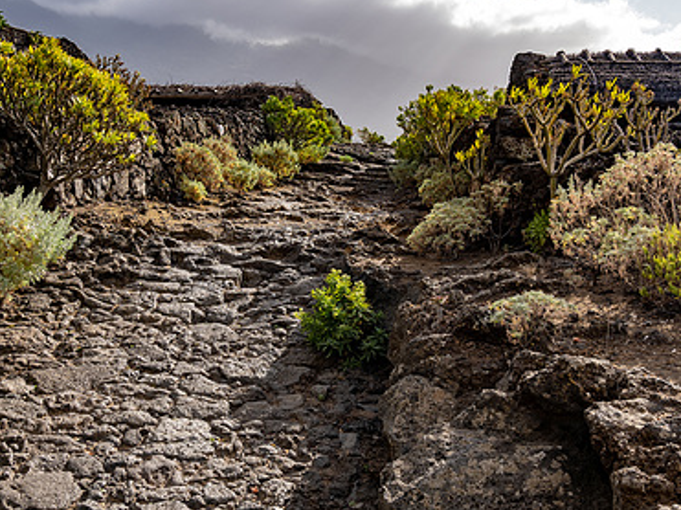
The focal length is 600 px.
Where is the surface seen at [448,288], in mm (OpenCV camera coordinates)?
(1258, 389, 7011)

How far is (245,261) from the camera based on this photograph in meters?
9.80

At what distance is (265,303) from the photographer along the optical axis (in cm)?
854

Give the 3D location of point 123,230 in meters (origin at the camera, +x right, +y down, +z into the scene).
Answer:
(-3.64, -0.42, 10.02)

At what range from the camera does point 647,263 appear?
5851 mm

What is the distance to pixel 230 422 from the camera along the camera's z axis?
5.95 metres

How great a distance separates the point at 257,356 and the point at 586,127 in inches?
254

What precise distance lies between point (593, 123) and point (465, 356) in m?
6.27

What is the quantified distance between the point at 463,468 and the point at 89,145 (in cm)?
828

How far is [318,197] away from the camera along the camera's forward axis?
1564cm

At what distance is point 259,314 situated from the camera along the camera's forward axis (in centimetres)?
825

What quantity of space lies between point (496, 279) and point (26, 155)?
7720 millimetres

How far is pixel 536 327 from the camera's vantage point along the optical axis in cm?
511

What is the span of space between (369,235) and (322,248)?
1150 mm

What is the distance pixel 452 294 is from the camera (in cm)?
660

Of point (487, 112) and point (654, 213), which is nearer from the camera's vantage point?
point (654, 213)

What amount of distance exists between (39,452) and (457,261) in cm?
621

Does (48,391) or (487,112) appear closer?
(48,391)

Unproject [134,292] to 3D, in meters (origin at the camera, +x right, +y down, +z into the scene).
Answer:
(-2.92, 0.53, 8.50)

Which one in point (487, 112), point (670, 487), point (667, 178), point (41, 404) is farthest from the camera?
point (487, 112)

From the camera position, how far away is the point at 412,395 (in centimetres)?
502

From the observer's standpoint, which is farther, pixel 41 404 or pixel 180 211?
pixel 180 211

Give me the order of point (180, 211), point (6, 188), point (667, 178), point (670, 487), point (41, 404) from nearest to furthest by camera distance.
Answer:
point (670, 487) < point (41, 404) < point (667, 178) < point (6, 188) < point (180, 211)
